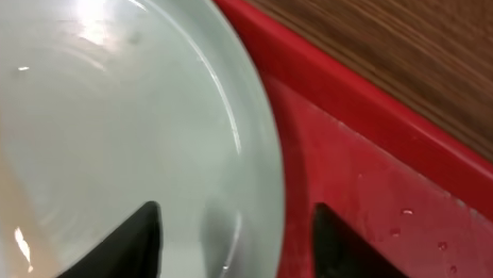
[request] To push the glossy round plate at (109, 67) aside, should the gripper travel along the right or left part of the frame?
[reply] left
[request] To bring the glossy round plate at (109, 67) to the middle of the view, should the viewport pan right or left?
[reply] left
